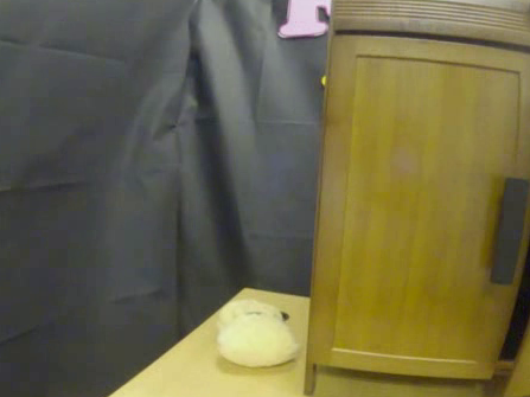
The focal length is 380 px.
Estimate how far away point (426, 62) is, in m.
0.440
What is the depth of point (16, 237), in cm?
75.3
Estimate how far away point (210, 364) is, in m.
0.685
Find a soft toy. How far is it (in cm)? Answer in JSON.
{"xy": [259, 343], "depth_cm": 68.2}
